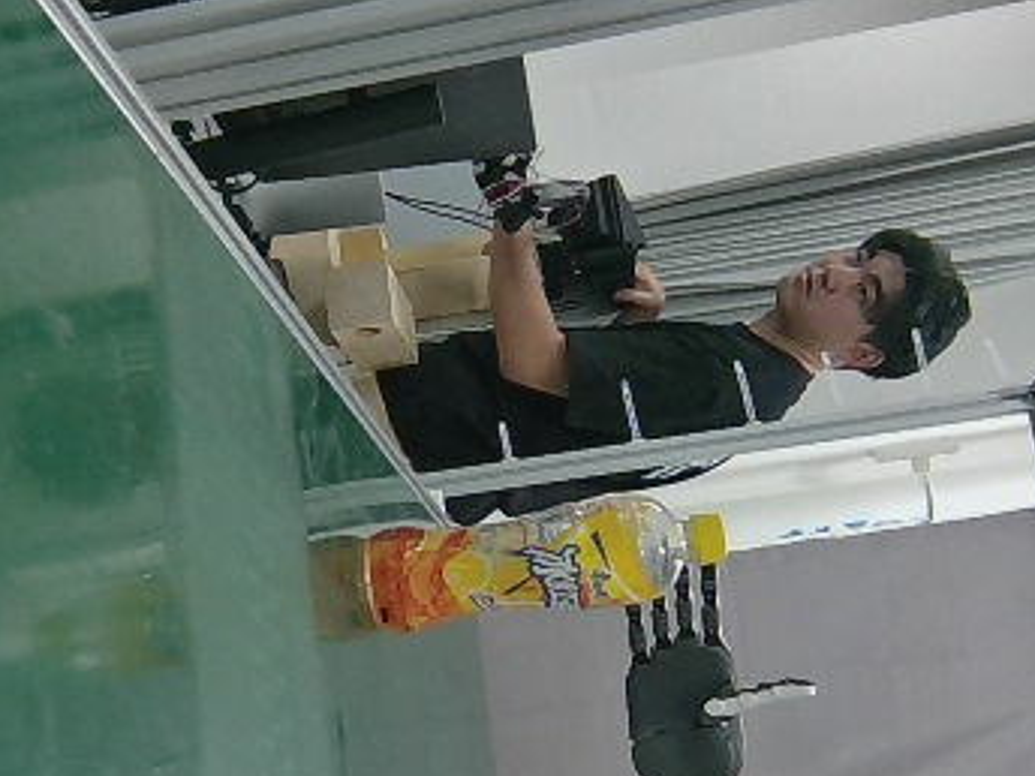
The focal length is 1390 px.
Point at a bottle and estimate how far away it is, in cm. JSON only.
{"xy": [491, 569], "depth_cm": 89.8}
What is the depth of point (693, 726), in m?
1.360
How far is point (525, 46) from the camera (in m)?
0.705
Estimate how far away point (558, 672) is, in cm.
174.6
